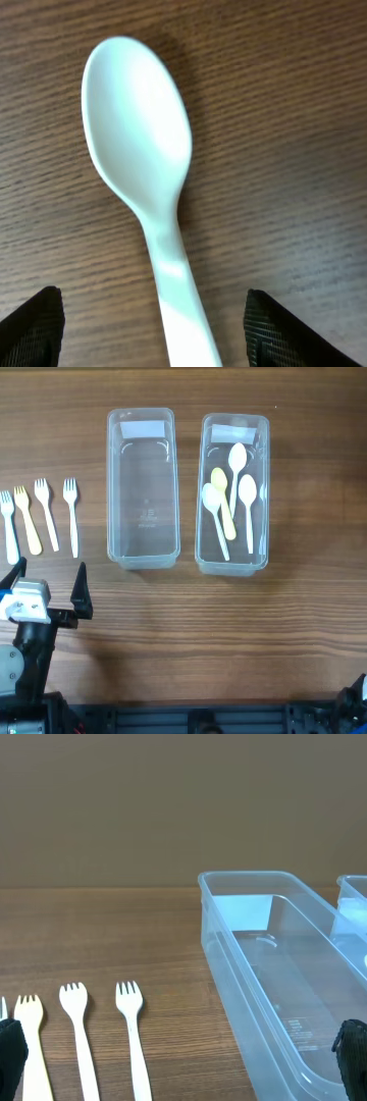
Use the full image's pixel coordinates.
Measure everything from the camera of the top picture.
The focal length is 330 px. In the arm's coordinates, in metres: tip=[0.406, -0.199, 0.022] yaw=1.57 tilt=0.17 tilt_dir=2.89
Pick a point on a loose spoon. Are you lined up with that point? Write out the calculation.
Loose spoon: pixel (140, 121)
Going straight down, the gripper lands at: (150, 267)
Offset right in the image ~ -0.003 m
Offset up in the image ~ 0.050 m
Image right, in the arm's axes = (cos(yaw), sin(yaw)) = (cos(1.57), sin(1.57)) = (0.001, 1.000)
Image up, in the arm's axes = (-sin(yaw), cos(yaw)) = (-1.000, 0.001)
Move = offset right * image right + offset up * image up = -0.003 * (0.001, 1.000) + 0.050 * (-1.000, 0.001) = (-0.050, -0.003) m
New position = tip + move = (0.406, -0.199) + (-0.050, -0.003) = (0.356, -0.202) m
Length of the move = sqrt((-0.050)**2 + (-0.003)**2) = 0.050 m
Lined up (within 0.02 m)? 0.050 >= 0.02, so no
